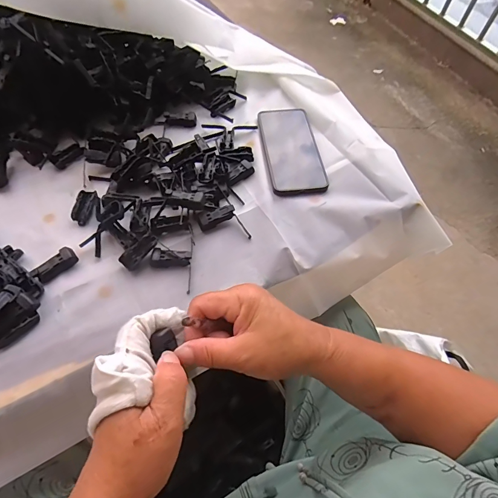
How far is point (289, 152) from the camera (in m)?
0.512
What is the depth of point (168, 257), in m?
0.404
